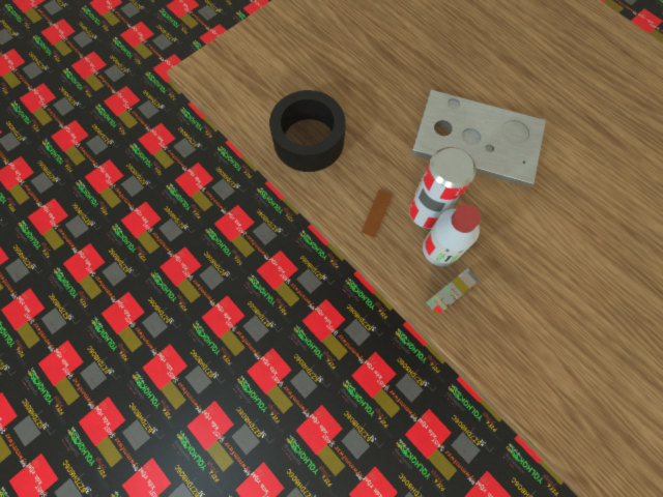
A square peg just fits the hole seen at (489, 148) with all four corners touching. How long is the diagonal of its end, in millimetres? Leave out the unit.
13

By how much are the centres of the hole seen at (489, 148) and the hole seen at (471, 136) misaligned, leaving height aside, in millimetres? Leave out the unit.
32

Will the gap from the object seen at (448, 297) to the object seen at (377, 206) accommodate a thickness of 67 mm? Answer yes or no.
Yes

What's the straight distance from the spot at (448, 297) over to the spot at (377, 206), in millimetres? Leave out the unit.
162

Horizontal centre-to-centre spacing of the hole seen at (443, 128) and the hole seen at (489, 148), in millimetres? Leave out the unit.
74

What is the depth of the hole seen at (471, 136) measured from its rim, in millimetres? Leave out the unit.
5

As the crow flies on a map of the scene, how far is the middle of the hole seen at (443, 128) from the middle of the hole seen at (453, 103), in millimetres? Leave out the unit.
48

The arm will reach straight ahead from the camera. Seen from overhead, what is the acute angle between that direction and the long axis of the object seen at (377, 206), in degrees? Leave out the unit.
21

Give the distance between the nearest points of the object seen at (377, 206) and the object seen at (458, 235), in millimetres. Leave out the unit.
65

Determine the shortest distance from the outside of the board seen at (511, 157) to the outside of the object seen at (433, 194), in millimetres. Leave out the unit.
58

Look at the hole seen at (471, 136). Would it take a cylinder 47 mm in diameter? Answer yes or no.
No

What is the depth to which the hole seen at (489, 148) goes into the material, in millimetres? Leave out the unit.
5

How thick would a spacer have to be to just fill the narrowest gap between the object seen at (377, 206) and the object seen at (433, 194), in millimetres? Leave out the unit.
29

